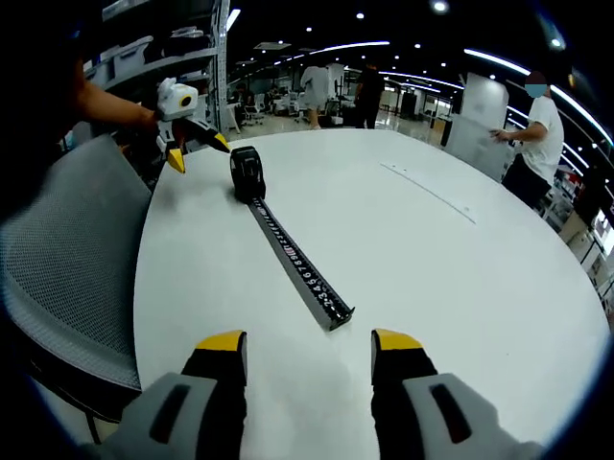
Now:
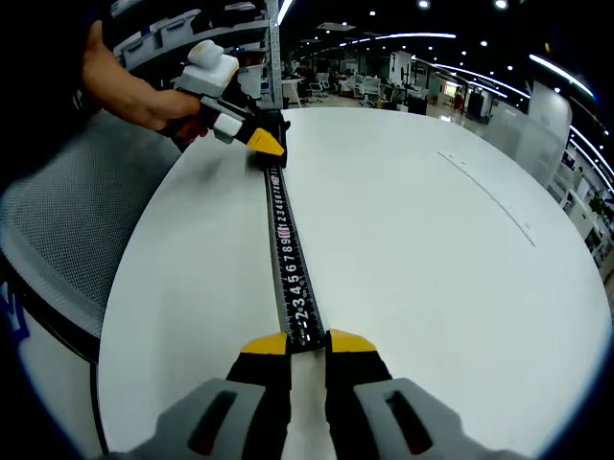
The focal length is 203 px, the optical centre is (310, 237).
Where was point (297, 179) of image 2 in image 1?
[277, 205]
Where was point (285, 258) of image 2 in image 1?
[300, 269]
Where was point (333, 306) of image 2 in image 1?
[341, 292]
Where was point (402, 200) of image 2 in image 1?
[363, 210]
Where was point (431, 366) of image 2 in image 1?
[420, 315]
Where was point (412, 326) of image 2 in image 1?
[397, 293]
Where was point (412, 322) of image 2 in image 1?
[396, 291]
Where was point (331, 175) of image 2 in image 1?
[303, 198]
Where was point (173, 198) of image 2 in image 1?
[163, 233]
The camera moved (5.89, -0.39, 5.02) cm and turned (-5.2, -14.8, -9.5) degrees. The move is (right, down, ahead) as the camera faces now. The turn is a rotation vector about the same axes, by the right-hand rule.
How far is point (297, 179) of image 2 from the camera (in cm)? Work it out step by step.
Match in image 1: (277, 205)
Lens distortion: small
With the camera's turn undone = (277, 205) rotated by (5.2, 14.8, 9.5) degrees = (337, 185)
Parallax in x = 337 - 297 = 40 px
Pixels from centre = 337 - 310 = 27 px
Depth = (focal length × move right - pixels from centre × move ahead) / parallax = (203 × 5.89 - 27 × 5.02) / 40 = (1195.67 - 135.54) / 40 = 1060.13 / 40 = 26.5 cm
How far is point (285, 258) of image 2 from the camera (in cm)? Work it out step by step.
Match in image 1: (300, 269)
Lens distortion: small
With the camera's turn undone = (300, 269) rotated by (5.2, 14.8, 9.5) degrees = (349, 253)
Parallax in x = 349 - 285 = 64 px
Pixels from centre = 349 - 310 = 39 px
Depth = (focal length × move right - pixels from centre × move ahead) / parallax = (203 × 5.89 - 39 × 5.02) / 64 = (1195.67 - 195.78) / 64 = 999.89 / 64 = 15.6 cm
